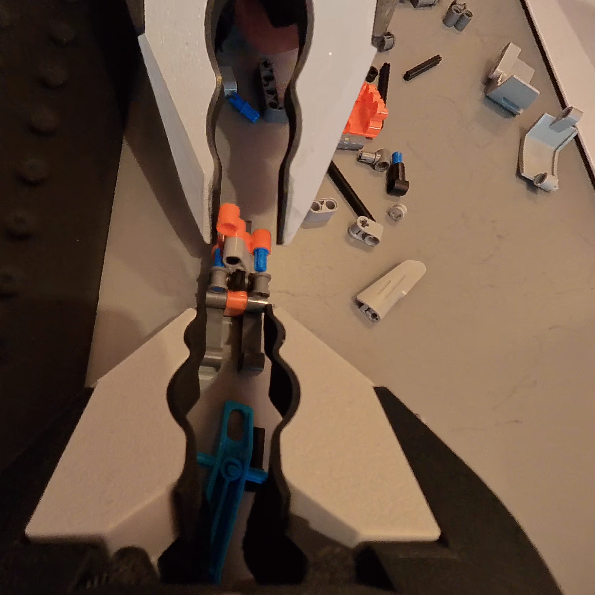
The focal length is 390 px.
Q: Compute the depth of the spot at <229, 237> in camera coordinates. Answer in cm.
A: I'd estimate 14.1 cm.
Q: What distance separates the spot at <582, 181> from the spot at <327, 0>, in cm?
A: Somewhere around 22.4 cm.
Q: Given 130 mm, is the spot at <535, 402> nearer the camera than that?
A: nope
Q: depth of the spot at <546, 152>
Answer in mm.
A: 277 mm from the camera.
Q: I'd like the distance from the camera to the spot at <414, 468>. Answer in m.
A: Somewhere near 0.075 m.
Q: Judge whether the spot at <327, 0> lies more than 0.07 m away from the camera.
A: yep
